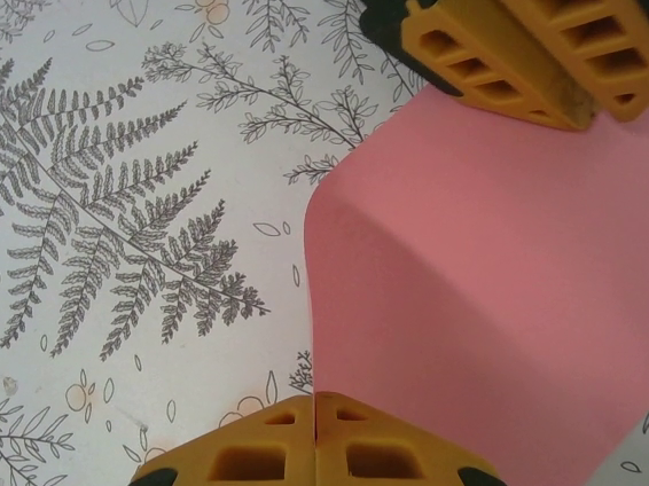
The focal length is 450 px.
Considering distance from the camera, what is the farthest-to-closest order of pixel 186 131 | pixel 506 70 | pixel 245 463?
1. pixel 186 131
2. pixel 506 70
3. pixel 245 463

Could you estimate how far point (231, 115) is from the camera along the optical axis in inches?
6.20

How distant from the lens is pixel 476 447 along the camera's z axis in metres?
0.113

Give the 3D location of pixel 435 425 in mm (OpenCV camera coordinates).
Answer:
(28, 47, 115)

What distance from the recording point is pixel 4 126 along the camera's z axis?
17.5cm

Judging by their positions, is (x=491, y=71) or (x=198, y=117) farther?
(x=198, y=117)

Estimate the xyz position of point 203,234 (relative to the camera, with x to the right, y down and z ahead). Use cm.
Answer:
(-3.9, -0.3, 14.5)

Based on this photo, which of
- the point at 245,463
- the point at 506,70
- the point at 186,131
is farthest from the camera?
the point at 186,131

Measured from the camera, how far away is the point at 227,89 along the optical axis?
0.529ft

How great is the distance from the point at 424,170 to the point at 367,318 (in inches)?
1.80

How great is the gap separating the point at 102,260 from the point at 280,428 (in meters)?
0.102

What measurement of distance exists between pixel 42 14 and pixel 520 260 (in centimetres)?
21.2

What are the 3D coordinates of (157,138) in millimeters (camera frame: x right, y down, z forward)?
(-59, -37, 160)

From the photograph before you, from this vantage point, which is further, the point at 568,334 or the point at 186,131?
the point at 186,131

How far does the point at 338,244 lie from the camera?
12.9 centimetres

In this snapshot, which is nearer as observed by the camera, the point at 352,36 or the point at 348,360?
the point at 348,360

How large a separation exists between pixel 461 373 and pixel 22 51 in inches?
8.26

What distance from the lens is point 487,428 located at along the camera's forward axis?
0.113 metres

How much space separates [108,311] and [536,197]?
133 millimetres

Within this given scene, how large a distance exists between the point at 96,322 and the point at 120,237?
2.9 cm

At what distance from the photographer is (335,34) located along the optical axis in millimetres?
161

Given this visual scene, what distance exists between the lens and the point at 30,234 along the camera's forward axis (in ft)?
0.514

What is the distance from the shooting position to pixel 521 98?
0.400 ft
